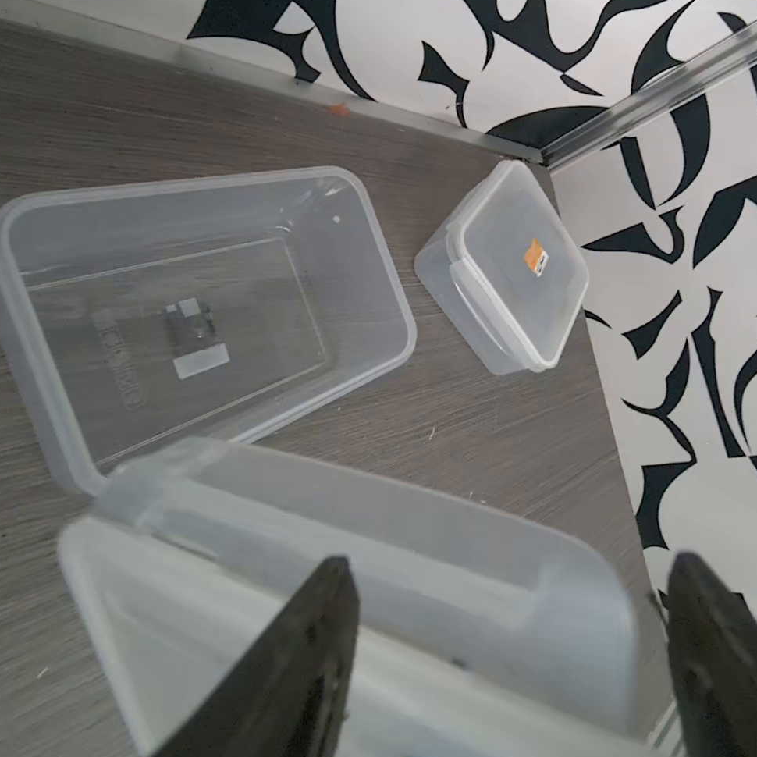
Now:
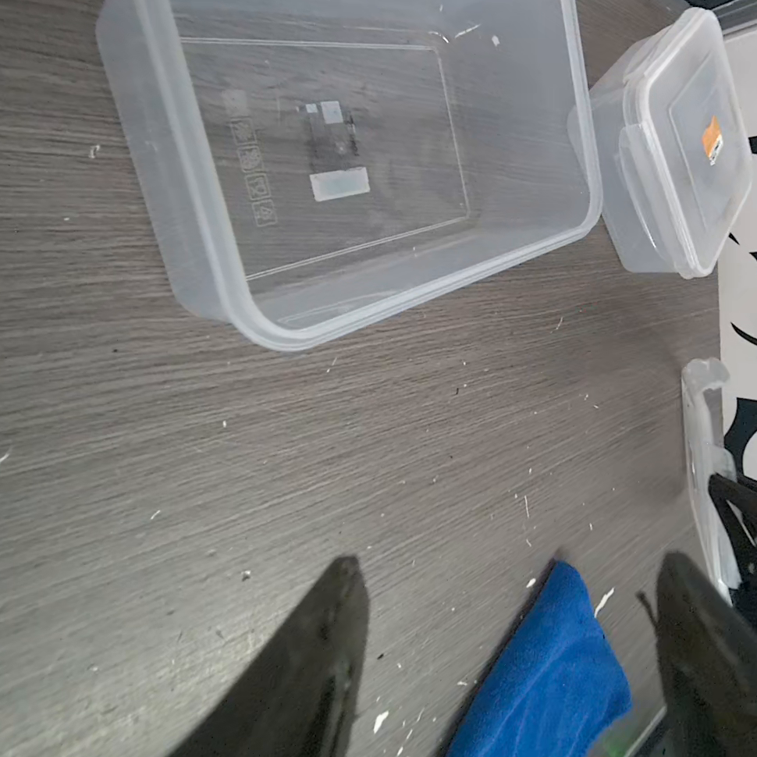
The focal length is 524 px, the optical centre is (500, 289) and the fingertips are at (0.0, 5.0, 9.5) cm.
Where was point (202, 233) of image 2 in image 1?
[55, 430]
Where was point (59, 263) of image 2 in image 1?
out of view
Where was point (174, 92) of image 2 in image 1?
[30, 341]
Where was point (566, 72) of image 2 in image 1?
[374, 243]
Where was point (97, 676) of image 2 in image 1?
out of view
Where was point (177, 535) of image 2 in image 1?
[63, 689]
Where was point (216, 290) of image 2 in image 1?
[68, 469]
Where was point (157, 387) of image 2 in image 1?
[41, 559]
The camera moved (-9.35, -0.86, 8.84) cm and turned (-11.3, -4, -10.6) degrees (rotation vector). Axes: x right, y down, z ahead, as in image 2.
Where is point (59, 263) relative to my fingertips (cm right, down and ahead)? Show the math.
Same point in image 1: out of view, so can't triangulate
Depth: about 20.8 cm
Right of the camera = (x - centre x) * depth / focal length = (59 - 500) * 20.8 / 524 = -17.5 cm
Down from the camera = (y - centre y) * depth / focal length = (263 - 289) * 20.8 / 524 = -1.0 cm
From the fingertips = (right, down, depth) - fingertips = (-17.5, -1.0, 20.8) - (0.0, 5.0, 9.5) = (-17.5, -6.0, 11.3) cm
Is that point where the fingertips would close? no
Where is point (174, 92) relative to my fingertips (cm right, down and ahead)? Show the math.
Same point in image 1: (30, 341)
Lens distortion: small
With the camera's turn undone = (30, 341) rotated by (11.3, 4, 10.6) degrees = (93, 157)
Parallax in x = 93 - 174 = -81 px
Pixels from centre = 93 - 500 = -407 px
Depth = (focal length * move right - pixels from centre * move ahead) / parallax = (524 * (-9.35) - (-407) * 8.84) / (-81) = (-4899.4 - (-3597.88)) / (-81) = -1301.52 / (-81) = 16.1 cm
Right of the camera: about -10.1 cm
Down from the camera: about -5.7 cm
From the fingertips = (right, down, depth) - fingertips = (-10.1, -5.7, 16.1) - (0.0, 5.0, 9.5) = (-10.1, -10.7, 6.6) cm
Is that point where the fingertips would close? no
